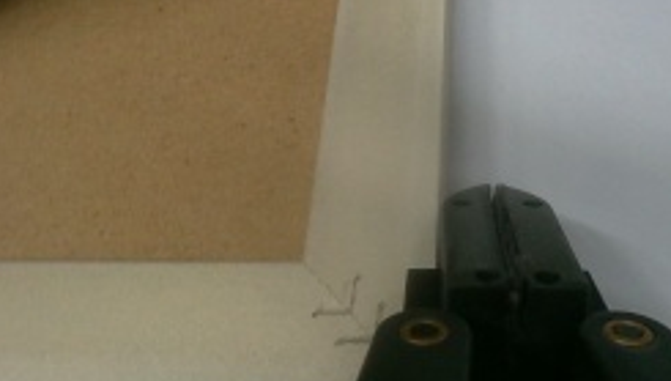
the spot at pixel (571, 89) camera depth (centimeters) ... 12.8
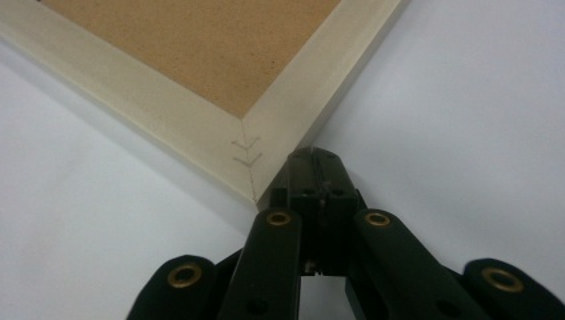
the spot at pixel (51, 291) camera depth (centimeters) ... 10.9
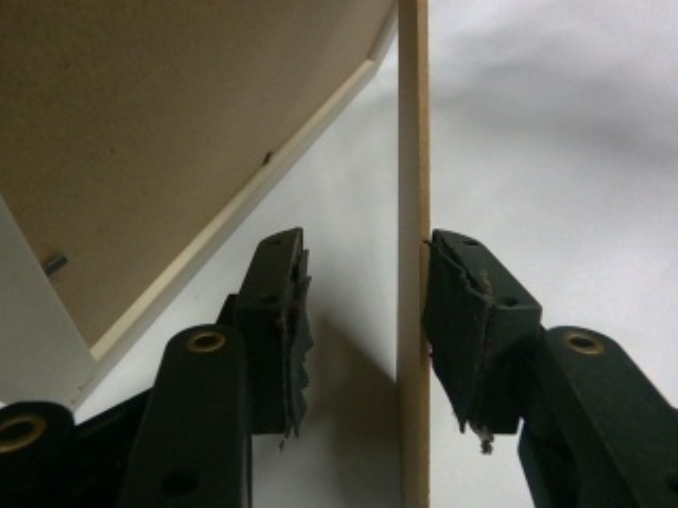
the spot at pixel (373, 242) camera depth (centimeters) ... 21.4
